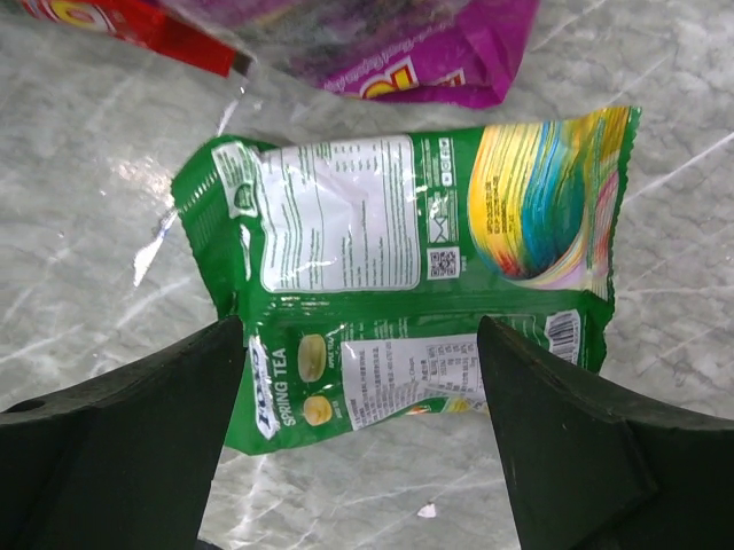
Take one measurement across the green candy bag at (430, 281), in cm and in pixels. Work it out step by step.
True span ≈ 15.0 cm
Edges: (212, 297), (609, 268)
Apparent span = √((609 - 212)² + (297 - 268)²) = 398 px
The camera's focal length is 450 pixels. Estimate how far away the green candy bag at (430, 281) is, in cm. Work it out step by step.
Distance from the camera = focal length × true span / apparent span = 450 × 15.0 / 398 = 17.0 cm
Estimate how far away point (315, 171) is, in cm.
15.5
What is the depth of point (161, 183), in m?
0.18
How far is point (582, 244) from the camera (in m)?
0.16
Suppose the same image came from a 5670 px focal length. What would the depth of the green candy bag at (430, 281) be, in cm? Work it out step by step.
Distance from the camera = focal length × true span / apparent span = 5670 × 15.0 / 398 = 213.7 cm
